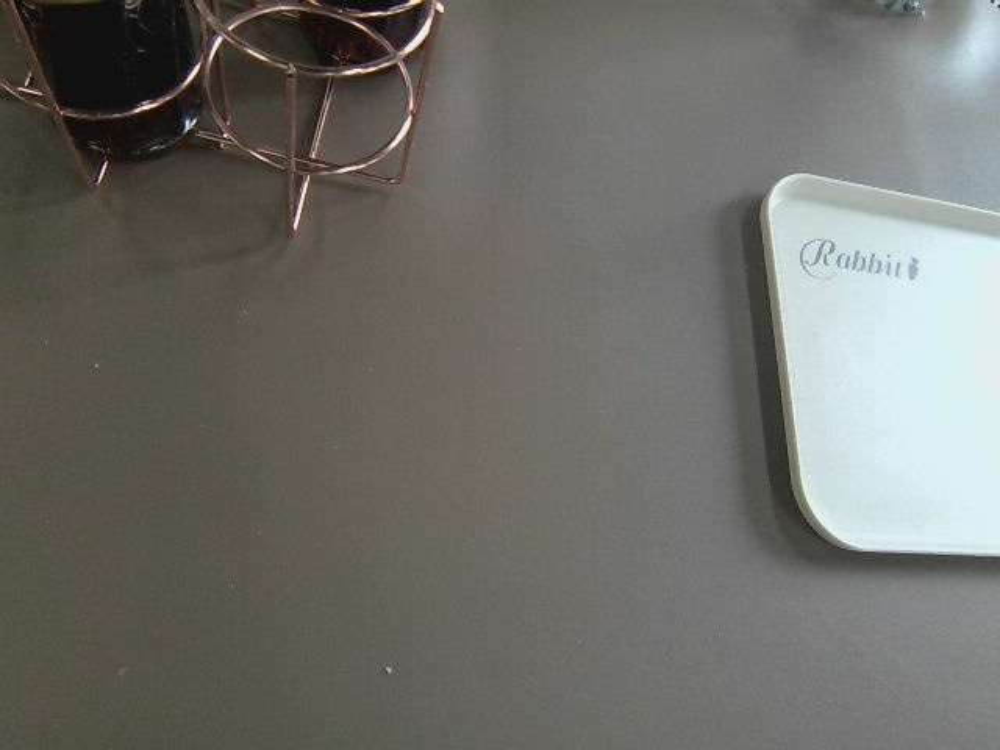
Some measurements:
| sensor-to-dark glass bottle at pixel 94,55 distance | 0.276 meters |
